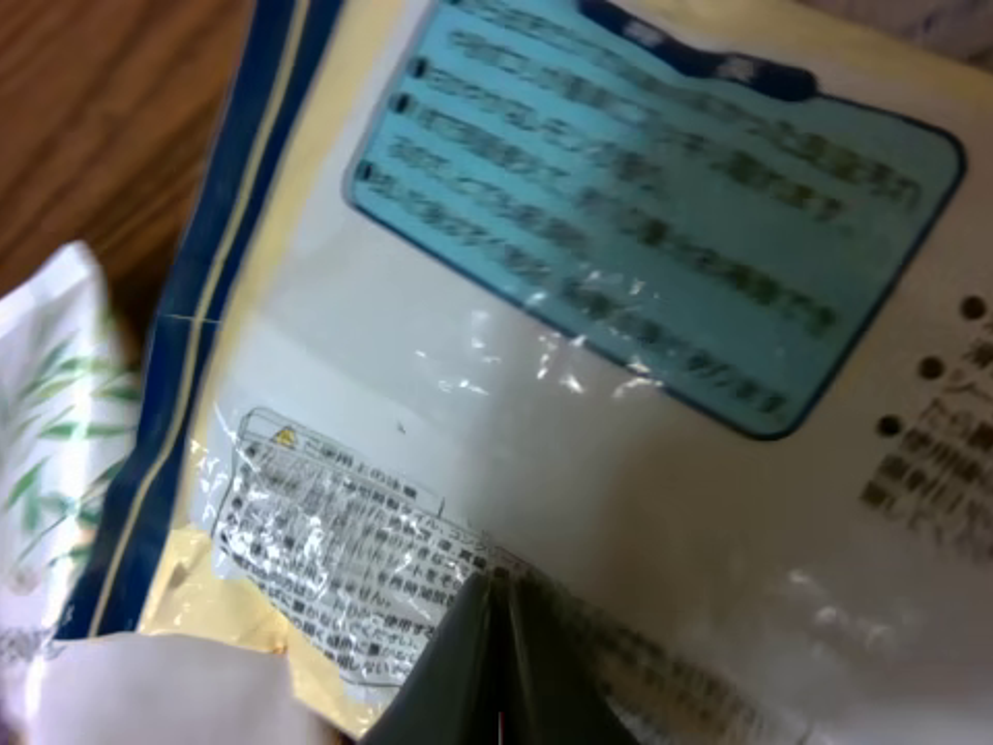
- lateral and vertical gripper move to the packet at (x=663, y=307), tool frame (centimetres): 2.2 to the right, 4.1 up
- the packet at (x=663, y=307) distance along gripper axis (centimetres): 1.5
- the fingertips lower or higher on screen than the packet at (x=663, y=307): lower
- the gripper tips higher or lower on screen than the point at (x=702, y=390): lower
